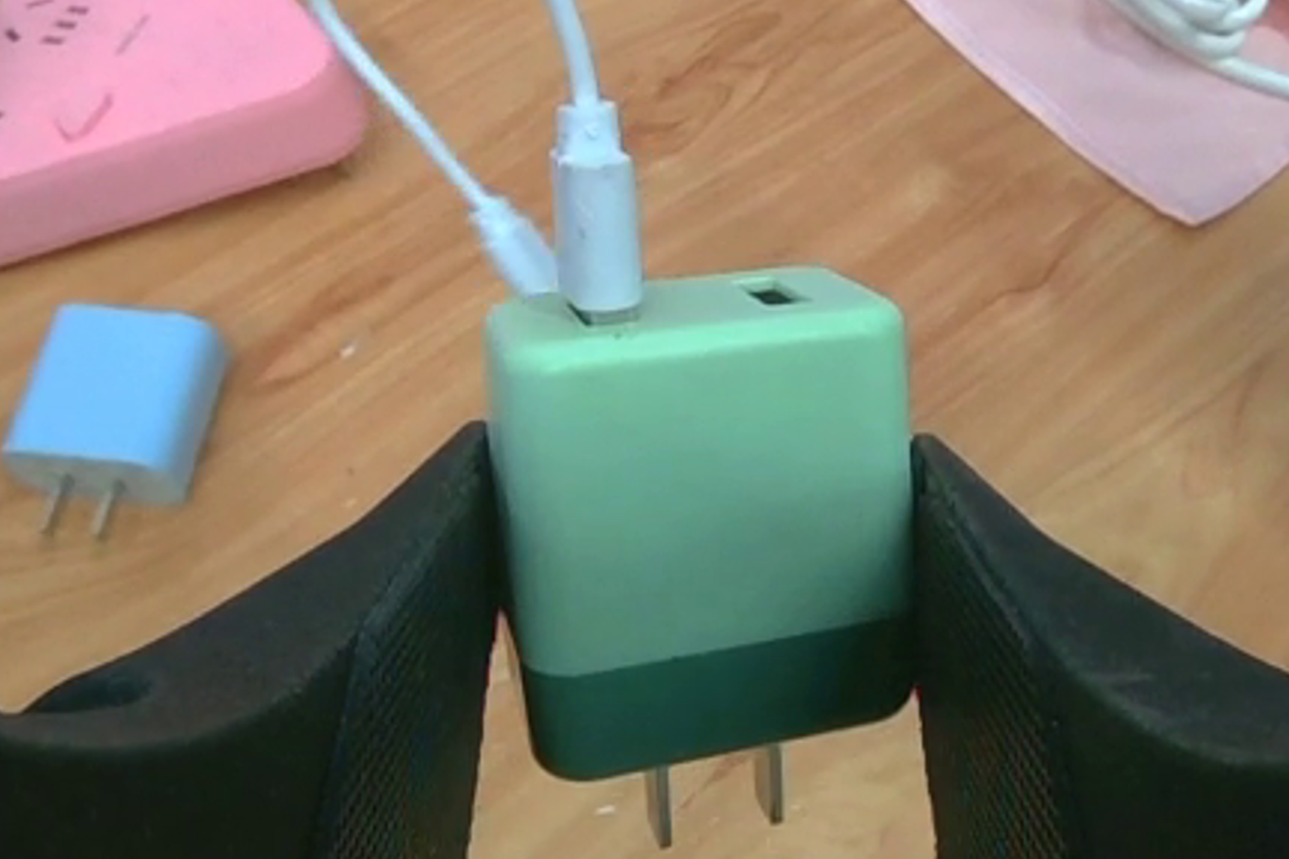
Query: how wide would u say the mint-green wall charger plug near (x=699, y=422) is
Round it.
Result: 4 centimeters
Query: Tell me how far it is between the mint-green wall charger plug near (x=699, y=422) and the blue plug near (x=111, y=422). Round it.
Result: 24 centimeters
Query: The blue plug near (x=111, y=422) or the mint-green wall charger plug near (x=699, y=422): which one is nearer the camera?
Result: the mint-green wall charger plug
